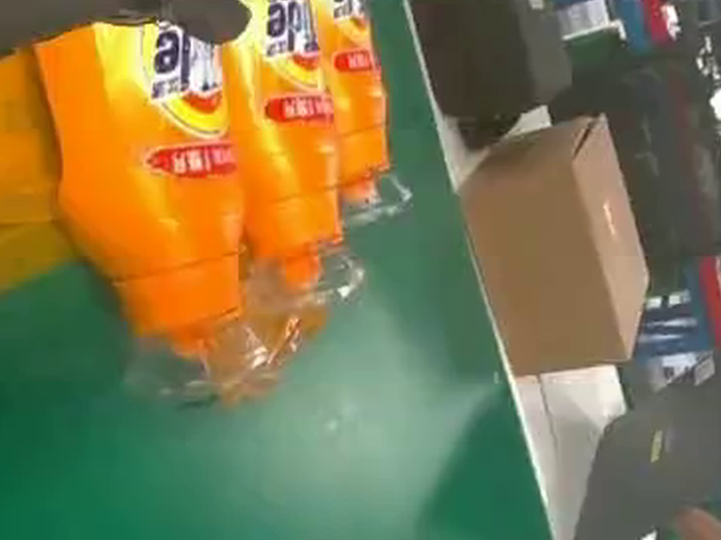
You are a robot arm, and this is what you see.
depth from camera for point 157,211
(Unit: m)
~0.35 meters.
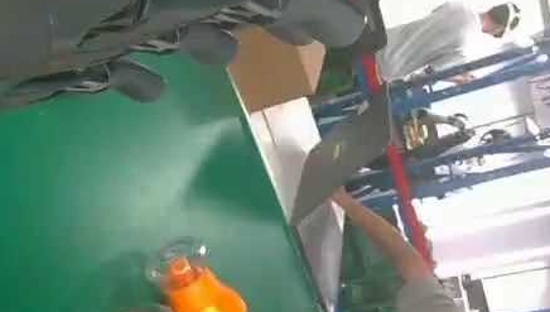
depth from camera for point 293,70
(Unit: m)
~0.93 meters.
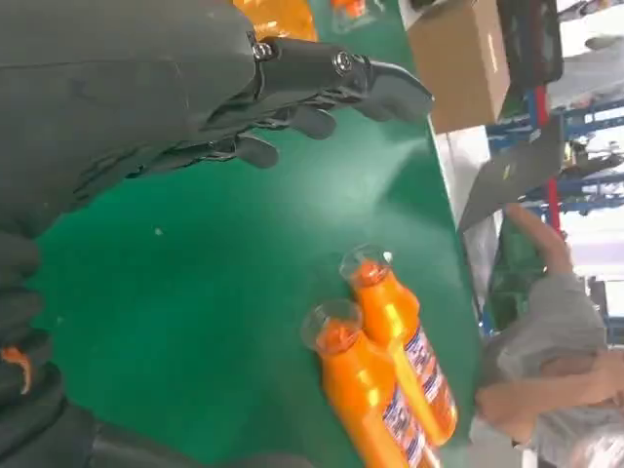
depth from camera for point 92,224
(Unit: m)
~0.26 meters.
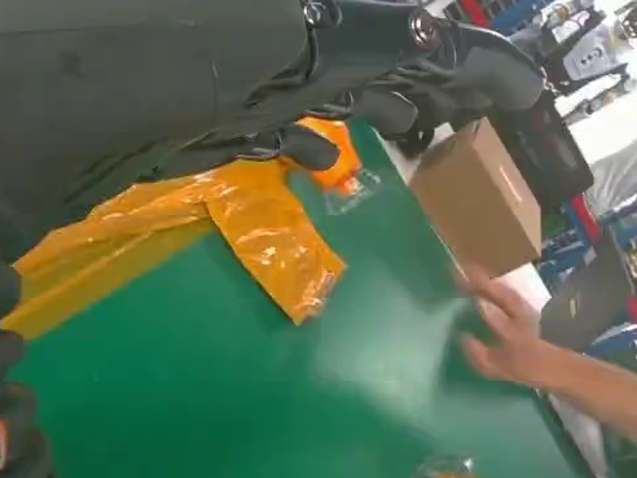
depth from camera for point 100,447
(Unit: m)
~0.30 meters.
